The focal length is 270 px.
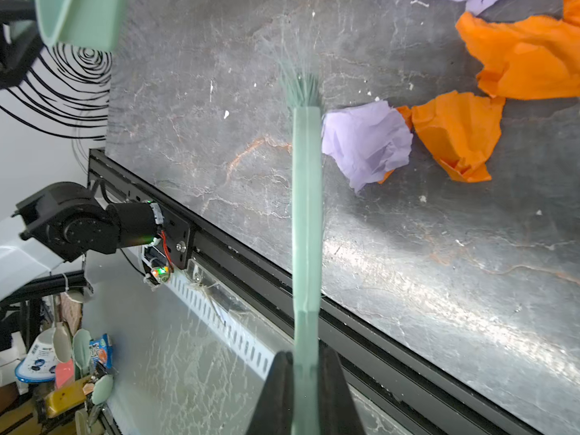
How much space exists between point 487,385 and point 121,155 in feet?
2.04

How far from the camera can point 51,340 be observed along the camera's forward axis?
748 millimetres

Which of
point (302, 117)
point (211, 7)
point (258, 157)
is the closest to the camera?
point (302, 117)

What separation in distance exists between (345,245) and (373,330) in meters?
0.07

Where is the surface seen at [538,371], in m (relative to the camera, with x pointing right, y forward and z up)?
(0.163, 0.171, -0.094)

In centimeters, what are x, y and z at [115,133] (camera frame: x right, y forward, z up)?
(-34.3, 54.9, 15.6)

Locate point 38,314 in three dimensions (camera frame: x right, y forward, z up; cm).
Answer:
(-86.9, 99.3, -31.3)

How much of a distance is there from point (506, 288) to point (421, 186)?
3.42 inches

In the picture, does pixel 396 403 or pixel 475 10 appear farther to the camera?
pixel 396 403

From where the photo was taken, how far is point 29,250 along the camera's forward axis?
1.054 ft

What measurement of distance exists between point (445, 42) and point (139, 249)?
0.53m

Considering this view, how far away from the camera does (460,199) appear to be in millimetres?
192

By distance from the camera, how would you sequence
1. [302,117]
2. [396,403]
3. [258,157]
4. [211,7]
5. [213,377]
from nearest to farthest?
1. [302,117]
2. [396,403]
3. [258,157]
4. [211,7]
5. [213,377]

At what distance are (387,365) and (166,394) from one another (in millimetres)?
409

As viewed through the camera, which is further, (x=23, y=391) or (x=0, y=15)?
(x=23, y=391)

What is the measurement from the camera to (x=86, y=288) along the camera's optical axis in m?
0.68

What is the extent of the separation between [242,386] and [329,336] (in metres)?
0.16

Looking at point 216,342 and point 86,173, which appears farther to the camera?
point 86,173

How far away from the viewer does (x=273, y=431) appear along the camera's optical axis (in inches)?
2.46

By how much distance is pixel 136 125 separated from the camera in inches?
19.35

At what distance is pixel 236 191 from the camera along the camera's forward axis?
340mm

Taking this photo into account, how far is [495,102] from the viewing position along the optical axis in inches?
6.72

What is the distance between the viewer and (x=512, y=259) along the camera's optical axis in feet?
0.58
